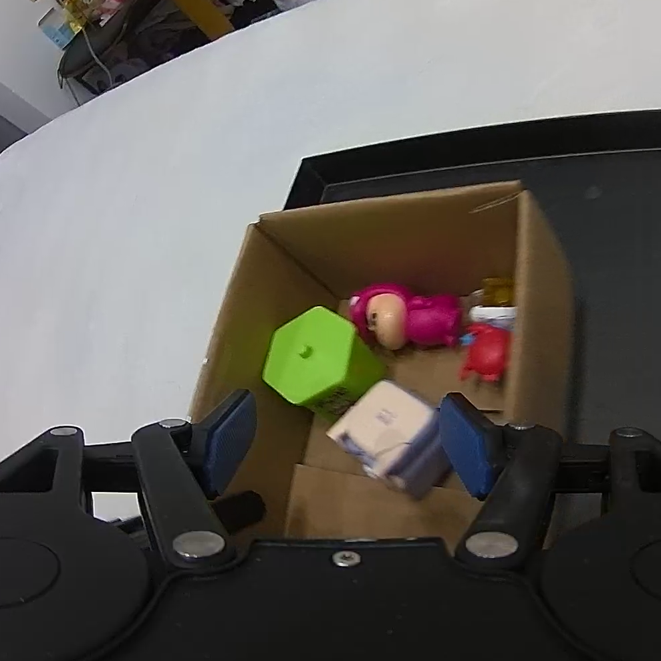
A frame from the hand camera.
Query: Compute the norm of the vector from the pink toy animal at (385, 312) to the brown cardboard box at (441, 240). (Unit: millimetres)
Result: 48 mm.
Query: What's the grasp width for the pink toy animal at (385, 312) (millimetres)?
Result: 29 mm.
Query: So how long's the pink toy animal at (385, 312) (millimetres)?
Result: 59 mm.
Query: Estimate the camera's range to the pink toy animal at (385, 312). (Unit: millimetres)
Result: 259 mm.
